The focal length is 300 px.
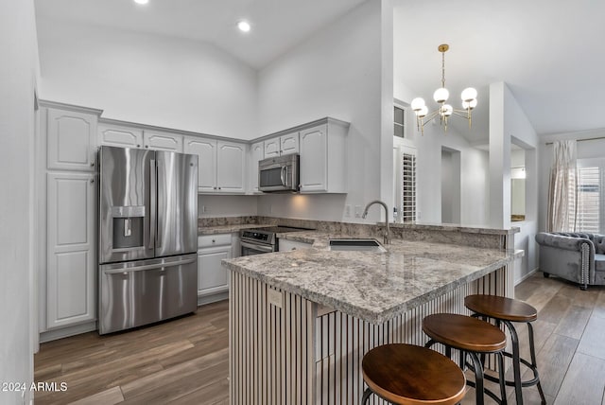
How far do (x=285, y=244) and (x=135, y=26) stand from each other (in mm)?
3354

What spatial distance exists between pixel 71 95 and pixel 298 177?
9.17 ft

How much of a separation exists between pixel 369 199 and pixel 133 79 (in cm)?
338

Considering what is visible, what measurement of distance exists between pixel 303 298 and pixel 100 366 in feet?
7.06

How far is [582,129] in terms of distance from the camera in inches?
214

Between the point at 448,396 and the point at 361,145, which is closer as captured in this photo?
the point at 448,396

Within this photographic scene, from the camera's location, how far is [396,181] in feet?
16.1

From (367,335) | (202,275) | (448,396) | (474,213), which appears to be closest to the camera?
(448,396)

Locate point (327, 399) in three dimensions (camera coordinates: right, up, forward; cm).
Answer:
(11, -90, 135)

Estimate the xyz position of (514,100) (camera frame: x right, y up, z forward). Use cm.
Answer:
(343, 164, 479)

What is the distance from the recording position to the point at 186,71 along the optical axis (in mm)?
4285

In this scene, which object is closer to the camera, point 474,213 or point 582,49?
point 582,49

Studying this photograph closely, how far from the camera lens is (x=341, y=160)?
11.7ft

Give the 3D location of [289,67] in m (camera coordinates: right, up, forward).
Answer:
(-0.19, 2.02, 4.45)

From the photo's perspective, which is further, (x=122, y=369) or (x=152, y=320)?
(x=152, y=320)

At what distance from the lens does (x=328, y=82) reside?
12.7 ft

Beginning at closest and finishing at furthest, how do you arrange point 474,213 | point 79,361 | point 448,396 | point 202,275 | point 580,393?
point 448,396, point 580,393, point 79,361, point 202,275, point 474,213

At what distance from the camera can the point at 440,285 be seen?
129cm

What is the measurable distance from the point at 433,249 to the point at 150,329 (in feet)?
9.44

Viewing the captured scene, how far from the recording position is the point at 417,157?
17.2 ft

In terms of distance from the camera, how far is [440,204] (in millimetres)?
5754

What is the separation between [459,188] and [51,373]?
6980mm

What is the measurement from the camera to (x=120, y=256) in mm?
3004
